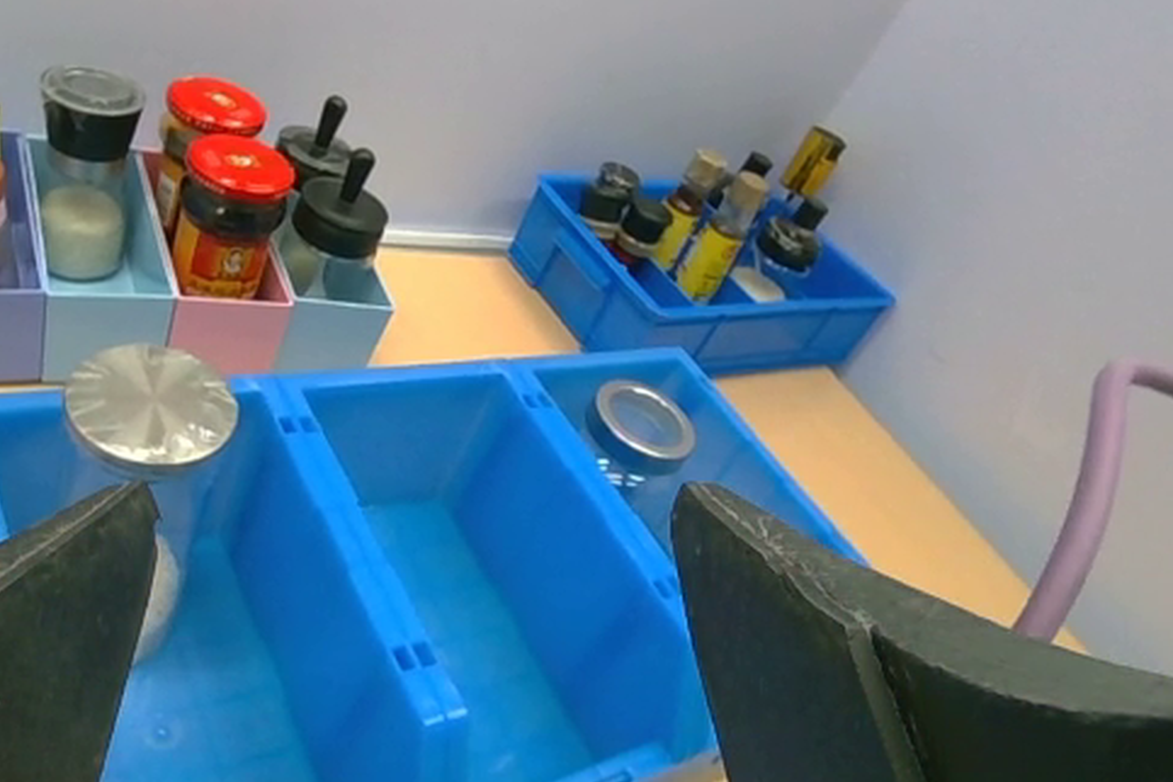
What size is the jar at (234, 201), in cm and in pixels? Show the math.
Physical size ≈ 9.7 cm
Edge pixels: (219, 296), (244, 140)
Apparent size = √((244 − 219)² + (296 − 140)²) = 158 px
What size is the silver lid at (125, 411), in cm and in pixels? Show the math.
Physical size ≈ 6.5 cm
Edge pixels: (66, 411), (236, 411)
Apparent size = 236 − 66 = 170 px
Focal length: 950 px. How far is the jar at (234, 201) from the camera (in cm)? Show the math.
Distance = focal length × physical size / apparent size = 950 × 9.7 / 158 = 58.3 cm
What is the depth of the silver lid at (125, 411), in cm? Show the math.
Distance = focal length × physical size / apparent size = 950 × 6.5 / 170 = 36.3 cm
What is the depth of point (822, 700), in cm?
9.4
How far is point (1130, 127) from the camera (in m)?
0.744
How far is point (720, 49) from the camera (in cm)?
84.6
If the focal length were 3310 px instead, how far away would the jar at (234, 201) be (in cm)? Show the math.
Distance = focal length × physical size / apparent size = 3310 × 9.7 / 158 = 203.2 cm
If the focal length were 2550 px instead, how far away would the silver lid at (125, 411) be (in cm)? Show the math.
Distance = focal length × physical size / apparent size = 2550 × 6.5 / 170 = 97.5 cm
